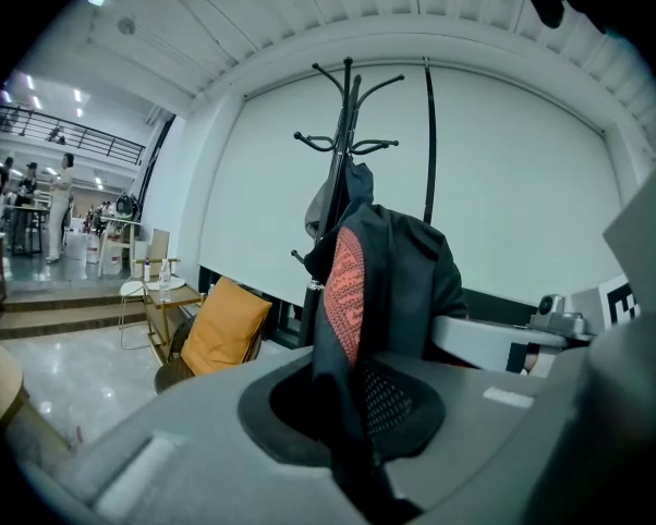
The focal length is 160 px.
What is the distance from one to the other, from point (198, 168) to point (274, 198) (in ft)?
3.126

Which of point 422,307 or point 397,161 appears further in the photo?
point 397,161

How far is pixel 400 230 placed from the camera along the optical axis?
125 mm

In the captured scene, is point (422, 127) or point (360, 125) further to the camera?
point (360, 125)

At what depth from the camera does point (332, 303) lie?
0.087 meters

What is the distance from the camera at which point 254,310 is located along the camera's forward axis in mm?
712

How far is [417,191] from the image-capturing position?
683 mm

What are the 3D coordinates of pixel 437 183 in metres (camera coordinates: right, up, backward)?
(0.517, 0.380, -0.648)

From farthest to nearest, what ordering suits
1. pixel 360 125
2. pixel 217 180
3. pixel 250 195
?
pixel 217 180, pixel 250 195, pixel 360 125

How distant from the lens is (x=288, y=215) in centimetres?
95.4

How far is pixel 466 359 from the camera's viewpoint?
0.259 feet

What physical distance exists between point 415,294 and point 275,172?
1181mm

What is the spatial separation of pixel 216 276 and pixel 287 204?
1204 mm

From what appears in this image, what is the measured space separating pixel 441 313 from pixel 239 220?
131.0cm

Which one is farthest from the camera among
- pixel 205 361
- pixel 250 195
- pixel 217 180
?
pixel 217 180

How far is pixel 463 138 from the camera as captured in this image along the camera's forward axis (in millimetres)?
585

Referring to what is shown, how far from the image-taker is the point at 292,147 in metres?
0.973

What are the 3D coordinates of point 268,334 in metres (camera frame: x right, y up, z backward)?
(-0.437, -0.529, -1.111)

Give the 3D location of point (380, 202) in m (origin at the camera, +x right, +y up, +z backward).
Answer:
(0.255, 0.296, -0.750)

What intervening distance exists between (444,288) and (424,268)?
0.028 m

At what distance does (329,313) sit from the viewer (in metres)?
0.086

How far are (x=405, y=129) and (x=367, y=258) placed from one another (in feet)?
3.348

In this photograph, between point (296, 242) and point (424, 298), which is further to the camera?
point (296, 242)
